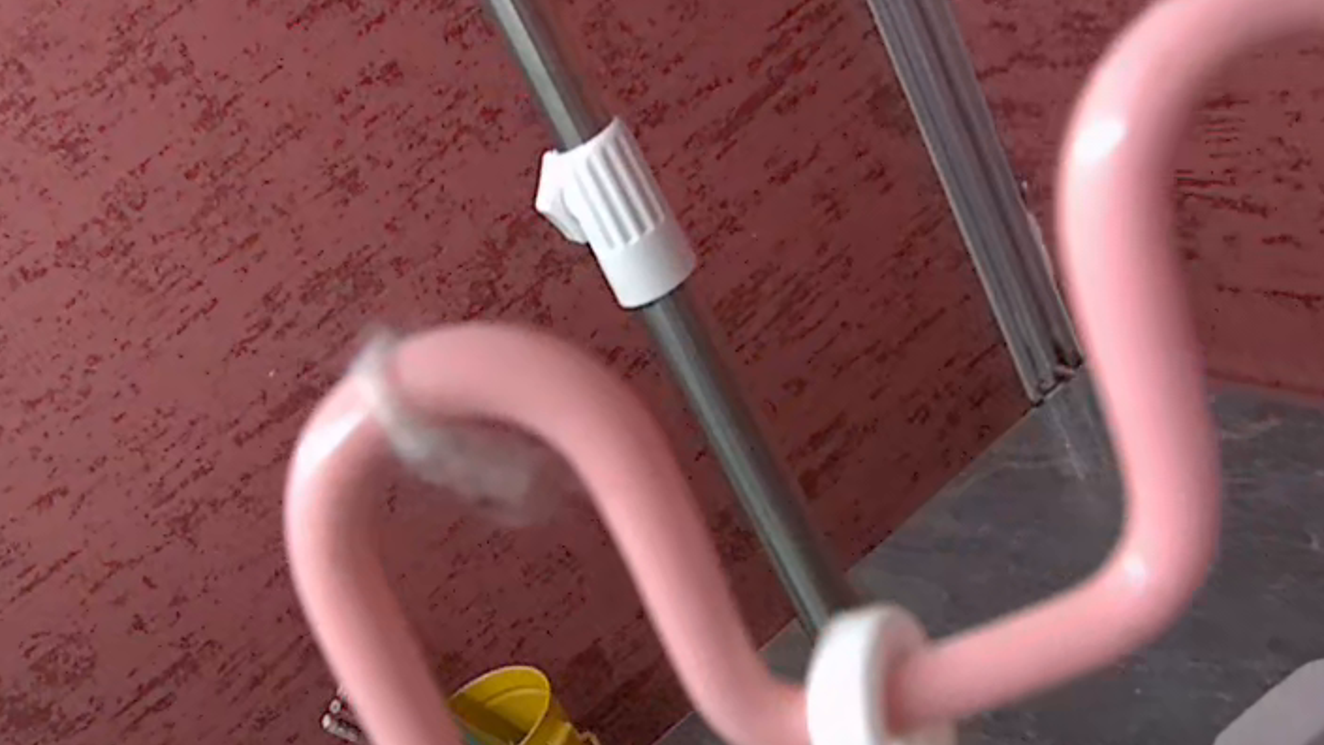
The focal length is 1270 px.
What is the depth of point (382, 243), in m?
0.781
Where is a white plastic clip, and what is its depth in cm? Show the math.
Location: (598, 198)
Edges: (572, 148), (654, 300)
Span in the image = √((654 − 572)² + (300 − 148)²) = 173 px
Real span ≈ 5.1 cm
Depth = focal length × real span ÷ span in the image = 1270 × 5.1 ÷ 173 = 37.4 cm
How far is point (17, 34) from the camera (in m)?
0.685
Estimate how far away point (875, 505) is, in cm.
95.6
